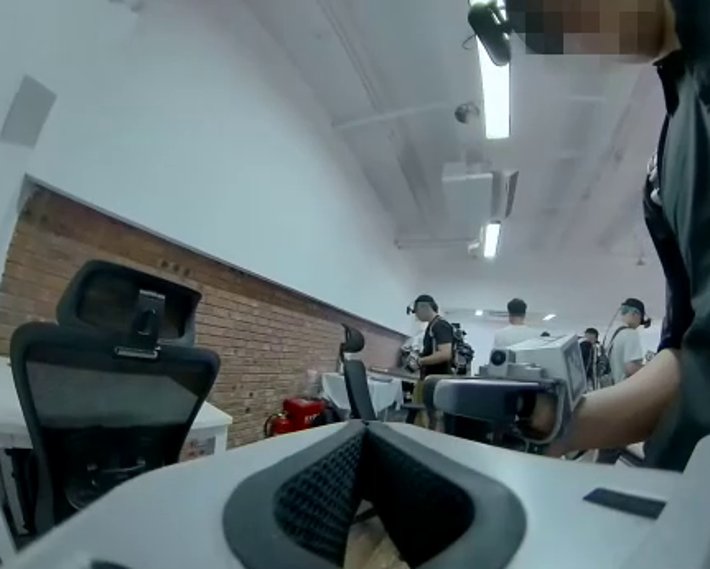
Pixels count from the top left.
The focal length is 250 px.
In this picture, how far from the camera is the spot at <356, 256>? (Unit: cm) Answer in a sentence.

The camera sees the spot at <356, 256> at a depth of 287.7 cm.

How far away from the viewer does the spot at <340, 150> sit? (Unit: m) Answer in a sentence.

The distance between the lens and the spot at <340, 150> is 2.458 m.

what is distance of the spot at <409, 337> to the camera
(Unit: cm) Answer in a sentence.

Relative to the camera, the spot at <409, 337> sits at a depth of 499.8 cm.

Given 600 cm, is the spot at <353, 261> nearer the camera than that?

Yes.

